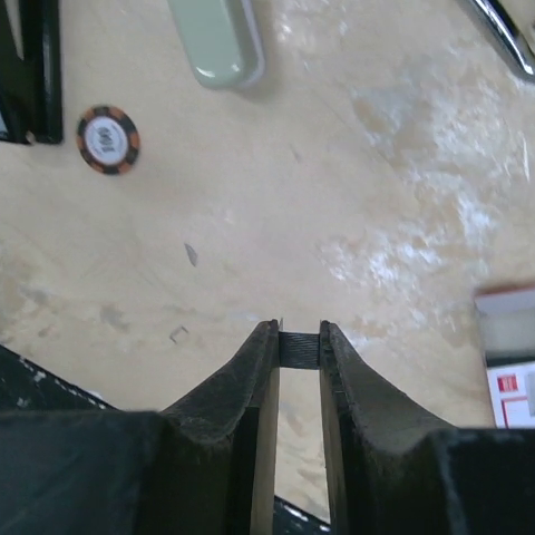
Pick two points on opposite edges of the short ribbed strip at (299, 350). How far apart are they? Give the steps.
Real span ~ 1.1 cm
Edges: (299, 332), (299, 368)
Span in pixels = 368 - 332 = 36 px
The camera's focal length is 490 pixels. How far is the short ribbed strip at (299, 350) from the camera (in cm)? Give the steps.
Depth = focal length * real span / span in pixels = 490 * 1.1 / 36 = 15.0 cm
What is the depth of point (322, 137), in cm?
26.2
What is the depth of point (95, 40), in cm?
26.8
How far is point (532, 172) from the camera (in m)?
0.247
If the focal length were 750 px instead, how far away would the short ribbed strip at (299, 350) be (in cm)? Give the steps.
Depth = focal length * real span / span in pixels = 750 * 1.1 / 36 = 22.9 cm
